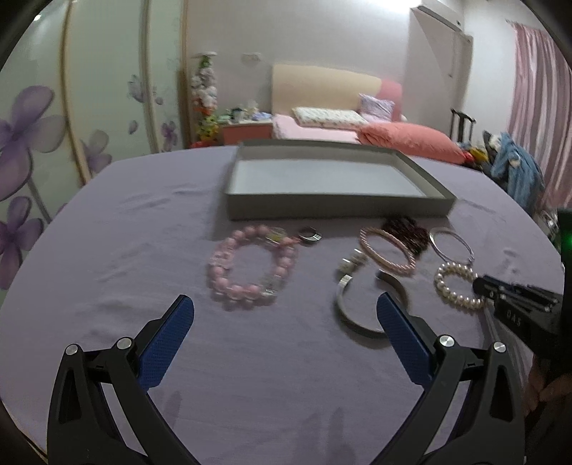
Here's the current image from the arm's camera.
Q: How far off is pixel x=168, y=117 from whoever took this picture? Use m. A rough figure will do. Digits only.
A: 1.42
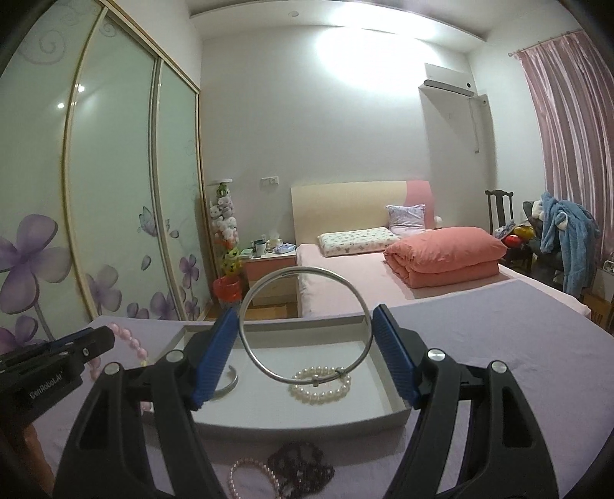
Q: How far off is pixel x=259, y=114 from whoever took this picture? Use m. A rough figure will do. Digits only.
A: 2.02
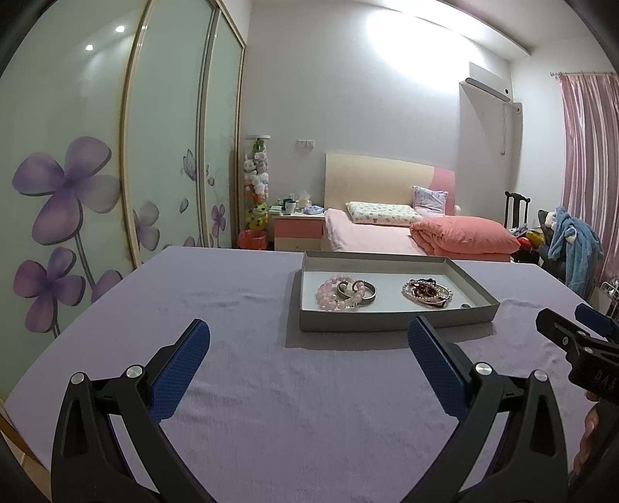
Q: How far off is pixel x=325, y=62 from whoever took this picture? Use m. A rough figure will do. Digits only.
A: 1.85
